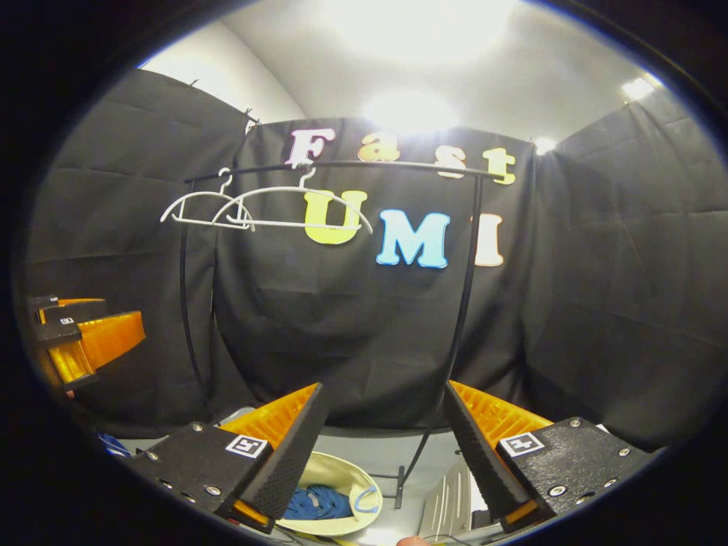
The surface at column 214, row 265 and the surface at column 362, row 314 are 0.850 m apart.
In this image, the depth of the surface at column 523, row 369 is roughly 0.955 m.
In camera coordinates, the surface at column 394, row 227 has a depth of 1.140 m.
Measured in 3D, the distance from the surface at column 455, row 147 to the surface at column 532, row 230 is 0.670 m.
